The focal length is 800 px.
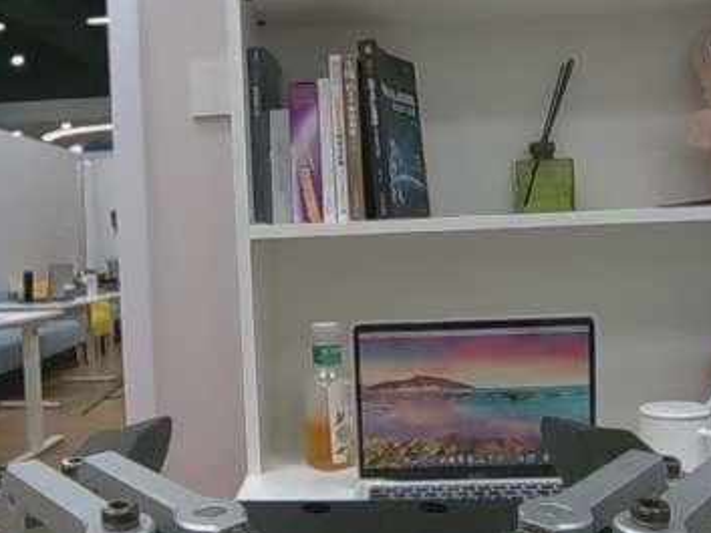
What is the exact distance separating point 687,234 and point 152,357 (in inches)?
35.94

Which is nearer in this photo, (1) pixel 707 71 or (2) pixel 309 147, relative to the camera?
(2) pixel 309 147

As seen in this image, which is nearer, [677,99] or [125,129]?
[125,129]

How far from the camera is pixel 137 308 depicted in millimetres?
1339

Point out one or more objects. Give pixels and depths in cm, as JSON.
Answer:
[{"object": "open silver laptop", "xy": [476, 397], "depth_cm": 101.0}]

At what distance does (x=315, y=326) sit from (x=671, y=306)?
0.611 meters

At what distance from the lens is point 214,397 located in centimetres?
134.5

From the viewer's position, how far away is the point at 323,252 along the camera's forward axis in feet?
4.363

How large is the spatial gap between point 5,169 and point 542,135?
21.632ft

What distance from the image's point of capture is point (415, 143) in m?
1.277

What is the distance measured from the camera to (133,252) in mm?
1336

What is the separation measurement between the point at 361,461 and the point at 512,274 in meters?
0.459

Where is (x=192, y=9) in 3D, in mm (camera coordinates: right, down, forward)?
(-276, -437, 1322)

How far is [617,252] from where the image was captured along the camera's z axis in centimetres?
131.7

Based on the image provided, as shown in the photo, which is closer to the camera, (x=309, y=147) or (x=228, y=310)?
(x=309, y=147)

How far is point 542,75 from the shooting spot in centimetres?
130.4

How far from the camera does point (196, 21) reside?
132.2 centimetres

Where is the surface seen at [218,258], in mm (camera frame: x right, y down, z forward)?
(-232, -13, 1336)
